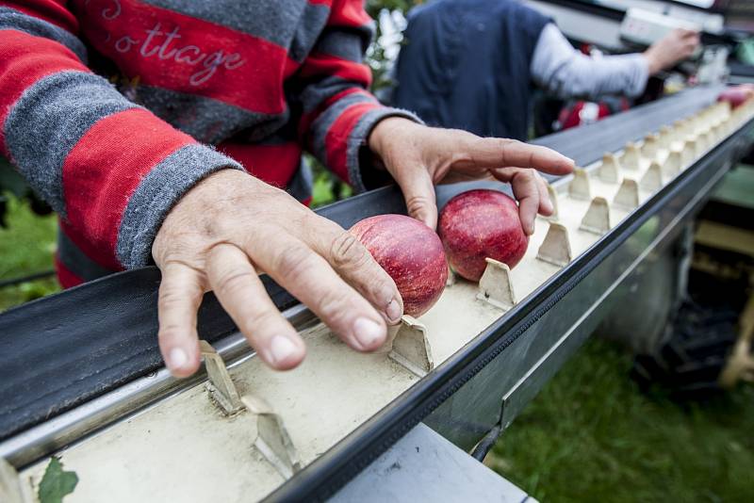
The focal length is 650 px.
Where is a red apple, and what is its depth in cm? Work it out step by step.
Pixel: (406, 257)
Edges: (376, 216), (437, 299)
Apparent size = √((437 − 376)² + (299 − 216)²) = 103 px
Actual size ≈ 7.5 cm
Depth = focal length × actual size ÷ apparent size = 650 × 7.5 ÷ 103 = 47.3 cm
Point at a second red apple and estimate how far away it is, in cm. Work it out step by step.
Pixel: (481, 232)
Edges: (442, 241), (520, 222)
Apparent size = √((520 − 442)² + (241 − 222)²) = 80 px
Actual size ≈ 6.7 cm
Depth = focal length × actual size ÷ apparent size = 650 × 6.7 ÷ 80 = 54.4 cm
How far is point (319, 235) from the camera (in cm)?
38.6
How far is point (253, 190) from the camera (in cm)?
39.9
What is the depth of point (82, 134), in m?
0.43
